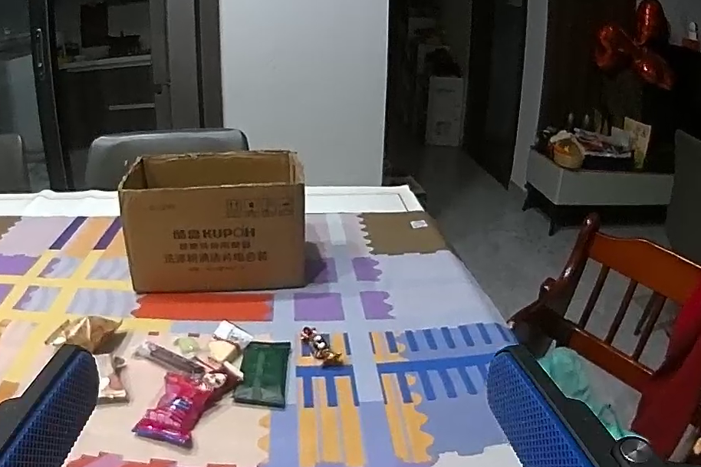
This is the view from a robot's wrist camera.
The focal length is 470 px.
1. One statement says the gold foil packet at (86, 332) is right of the image centre; another says it is left. Which should be accepted, the second or the first?
the second
2. If the red wrapped candy at (174, 411) were pushed directly away from the centre of the photo, which way would it move in the image, right or left?
left
3. When adding a border on one side to centre the open brown cardboard box at (215, 220), which side gets the border, right or left?
left
4. To spot the gold foil packet at (86, 332) near the beginning of an edge-to-edge sweep of the photo, should the sweep begin at the left or right edge?
left
5. Which side of the image is free of the open brown cardboard box at (215, 220), right or left?
right
